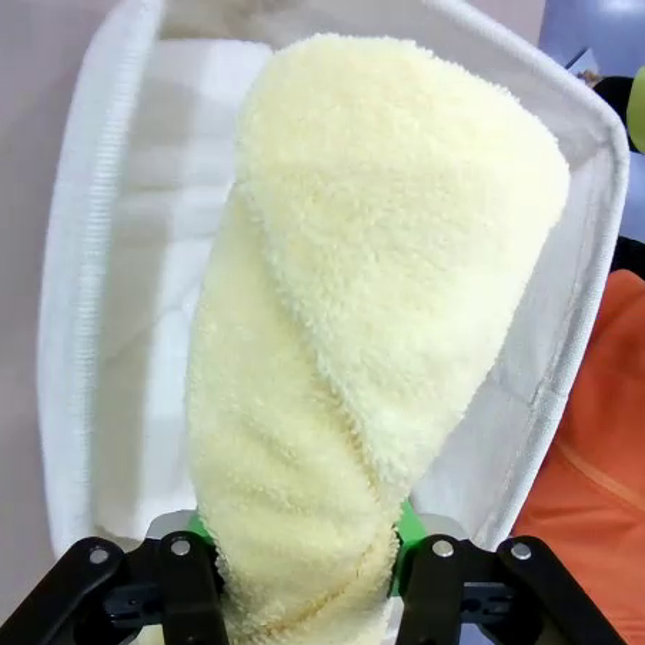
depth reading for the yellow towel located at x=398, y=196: 3.4 inches
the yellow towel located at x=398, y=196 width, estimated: 2.3 inches
